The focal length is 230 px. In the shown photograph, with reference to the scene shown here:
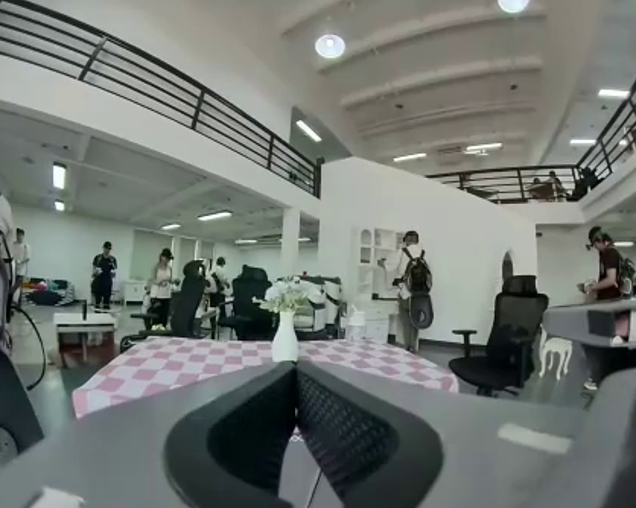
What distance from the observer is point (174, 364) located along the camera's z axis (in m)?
0.630

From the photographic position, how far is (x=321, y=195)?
14.424 feet

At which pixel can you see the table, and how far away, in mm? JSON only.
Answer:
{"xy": [159, 362], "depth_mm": 611}

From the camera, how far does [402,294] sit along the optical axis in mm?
3065

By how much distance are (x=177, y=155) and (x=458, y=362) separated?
10.553 ft

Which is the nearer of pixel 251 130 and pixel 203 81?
pixel 203 81

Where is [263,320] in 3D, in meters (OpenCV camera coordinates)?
(-0.557, 0.697, 2.281)

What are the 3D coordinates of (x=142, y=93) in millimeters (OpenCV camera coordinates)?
(-1761, -1683, 1645)

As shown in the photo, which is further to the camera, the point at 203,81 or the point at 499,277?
the point at 499,277

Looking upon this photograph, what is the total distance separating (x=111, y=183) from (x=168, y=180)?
980 mm

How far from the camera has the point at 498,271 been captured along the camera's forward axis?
9.654 feet

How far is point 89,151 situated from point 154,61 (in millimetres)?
1300

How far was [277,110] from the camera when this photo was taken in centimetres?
353.5

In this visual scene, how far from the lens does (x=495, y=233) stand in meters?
3.078

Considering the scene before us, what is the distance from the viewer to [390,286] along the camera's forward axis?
338.8cm

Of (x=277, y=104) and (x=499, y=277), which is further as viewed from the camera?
(x=277, y=104)

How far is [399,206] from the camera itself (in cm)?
371.6

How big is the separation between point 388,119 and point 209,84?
4319mm
